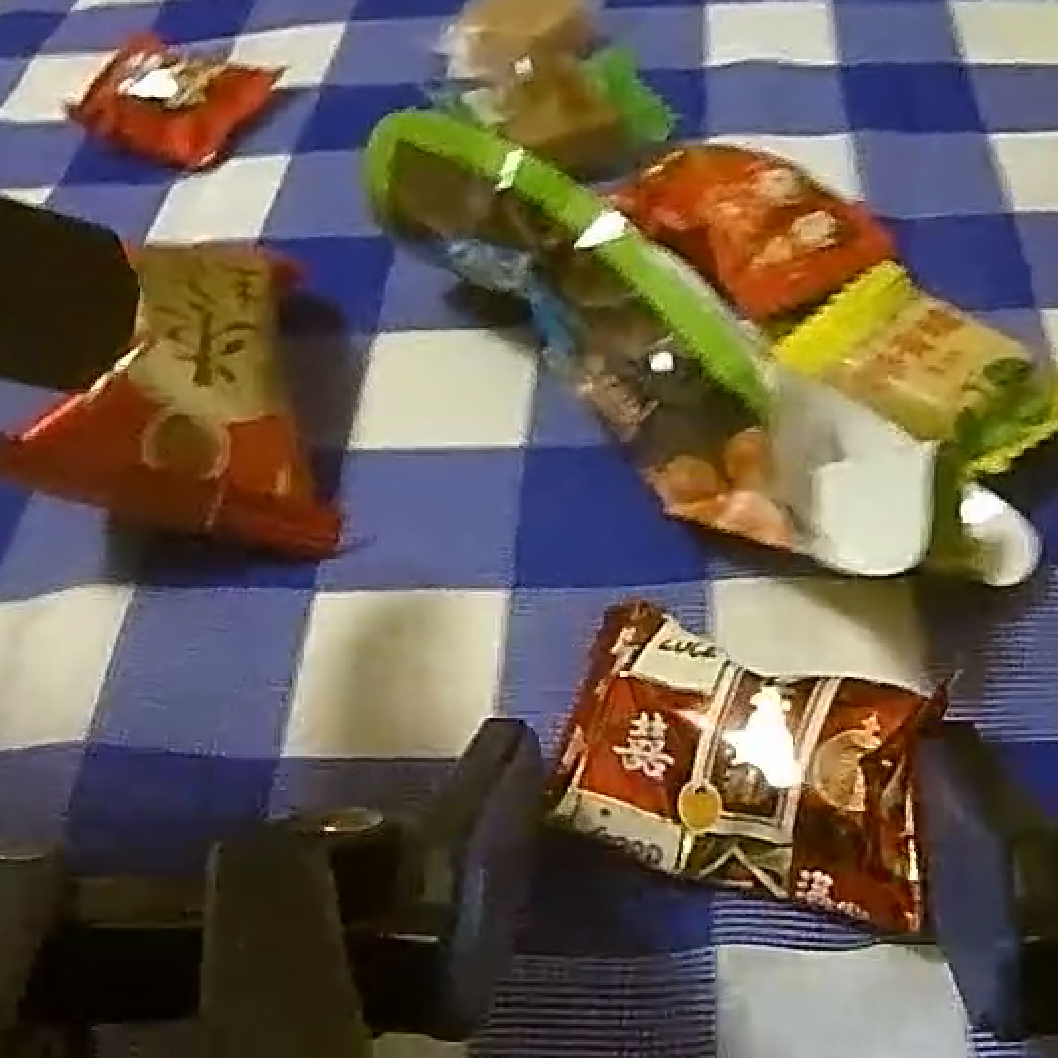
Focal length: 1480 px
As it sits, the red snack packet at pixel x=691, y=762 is 0.032 metres tall.
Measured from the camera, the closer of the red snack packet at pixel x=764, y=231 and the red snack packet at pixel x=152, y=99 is the red snack packet at pixel x=764, y=231.
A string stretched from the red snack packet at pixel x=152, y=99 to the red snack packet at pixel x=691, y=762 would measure 0.209 metres.
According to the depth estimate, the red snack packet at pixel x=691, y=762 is 0.149 metres from the camera.
